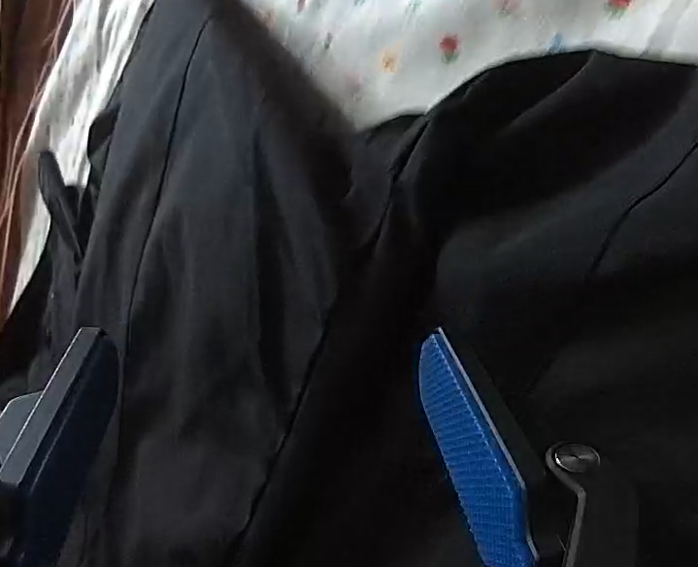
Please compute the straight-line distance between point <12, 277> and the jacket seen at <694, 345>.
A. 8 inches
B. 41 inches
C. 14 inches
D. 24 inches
D.
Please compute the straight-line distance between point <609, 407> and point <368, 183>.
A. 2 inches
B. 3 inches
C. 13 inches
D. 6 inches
B.
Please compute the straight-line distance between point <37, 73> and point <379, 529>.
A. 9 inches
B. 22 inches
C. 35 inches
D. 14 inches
B.
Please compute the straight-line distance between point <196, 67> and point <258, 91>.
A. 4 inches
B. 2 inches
B.
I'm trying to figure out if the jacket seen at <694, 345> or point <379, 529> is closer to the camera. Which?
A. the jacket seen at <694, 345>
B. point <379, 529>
A.
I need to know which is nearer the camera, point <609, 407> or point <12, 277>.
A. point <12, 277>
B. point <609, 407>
B.
